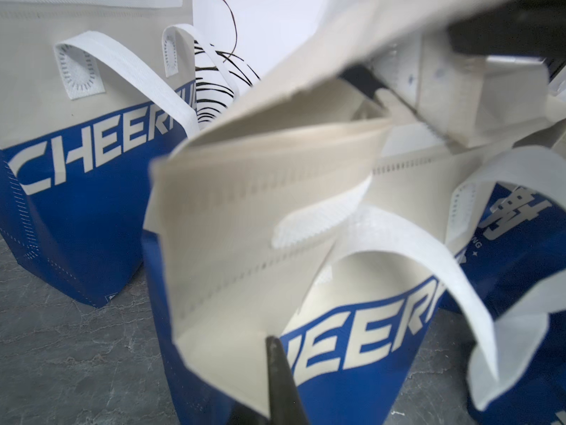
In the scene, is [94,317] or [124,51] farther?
[94,317]

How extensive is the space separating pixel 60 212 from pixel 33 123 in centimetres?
5.9

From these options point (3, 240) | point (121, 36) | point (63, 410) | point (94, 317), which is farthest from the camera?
point (3, 240)

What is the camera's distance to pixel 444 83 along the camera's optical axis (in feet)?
0.28

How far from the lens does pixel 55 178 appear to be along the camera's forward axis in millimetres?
146

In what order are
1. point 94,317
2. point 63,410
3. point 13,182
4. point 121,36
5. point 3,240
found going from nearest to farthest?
1. point 13,182
2. point 121,36
3. point 63,410
4. point 94,317
5. point 3,240

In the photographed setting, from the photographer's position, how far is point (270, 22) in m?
0.43

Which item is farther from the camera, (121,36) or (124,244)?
(124,244)

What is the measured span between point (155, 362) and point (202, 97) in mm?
442

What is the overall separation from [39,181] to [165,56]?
0.13 m

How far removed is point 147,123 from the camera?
0.20m

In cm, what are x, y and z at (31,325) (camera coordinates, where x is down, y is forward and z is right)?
(10.6, 21.8, -25.3)

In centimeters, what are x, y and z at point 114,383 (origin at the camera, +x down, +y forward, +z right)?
(14.9, 20.7, -15.7)

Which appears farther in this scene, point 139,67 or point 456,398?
point 456,398

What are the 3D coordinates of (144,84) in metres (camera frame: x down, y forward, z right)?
(-0.076, 0.144, -0.088)

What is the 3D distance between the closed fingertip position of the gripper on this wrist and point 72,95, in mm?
181

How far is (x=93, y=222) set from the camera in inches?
7.21

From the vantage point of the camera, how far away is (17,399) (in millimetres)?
181

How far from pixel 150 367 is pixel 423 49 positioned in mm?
298

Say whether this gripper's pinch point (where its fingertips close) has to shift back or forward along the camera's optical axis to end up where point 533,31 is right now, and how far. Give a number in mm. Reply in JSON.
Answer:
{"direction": "back", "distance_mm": 27}

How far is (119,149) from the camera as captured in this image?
0.18 meters

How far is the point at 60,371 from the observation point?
0.20m

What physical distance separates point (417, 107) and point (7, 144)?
0.654 ft

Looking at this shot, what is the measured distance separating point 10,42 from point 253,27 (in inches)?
16.01

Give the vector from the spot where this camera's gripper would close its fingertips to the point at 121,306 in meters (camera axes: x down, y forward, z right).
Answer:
(0.048, 0.159, -0.175)

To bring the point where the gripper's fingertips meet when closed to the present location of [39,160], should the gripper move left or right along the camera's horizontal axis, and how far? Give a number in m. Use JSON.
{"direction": "left", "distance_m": 0.142}

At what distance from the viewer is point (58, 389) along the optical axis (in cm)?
19.3
